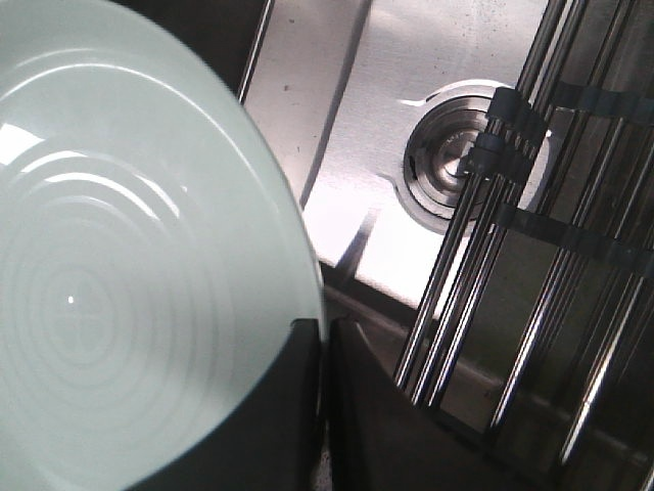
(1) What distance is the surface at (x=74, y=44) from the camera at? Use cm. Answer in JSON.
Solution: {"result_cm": 14.2}
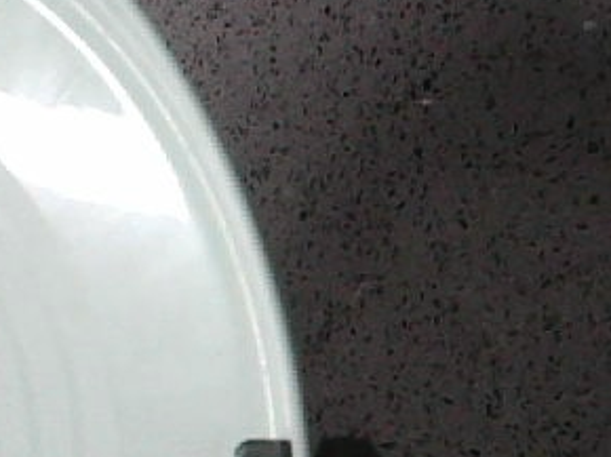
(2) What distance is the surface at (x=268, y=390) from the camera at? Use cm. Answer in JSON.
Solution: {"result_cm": 11.0}
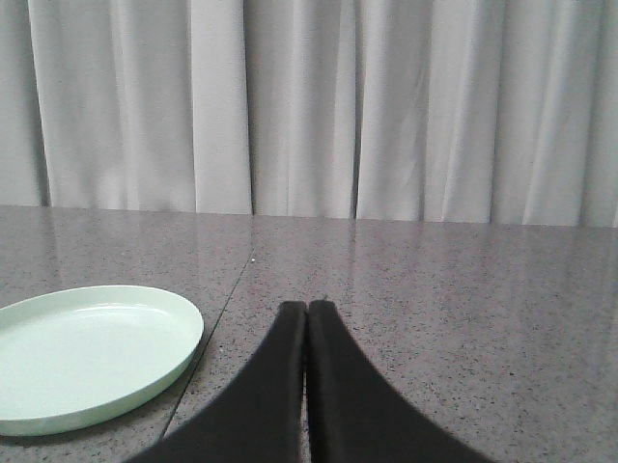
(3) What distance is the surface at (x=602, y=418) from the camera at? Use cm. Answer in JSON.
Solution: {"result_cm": 31.5}
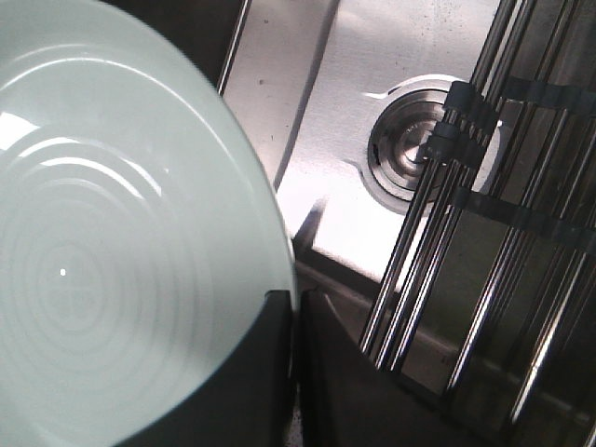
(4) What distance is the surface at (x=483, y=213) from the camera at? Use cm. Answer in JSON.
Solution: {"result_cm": 28.6}
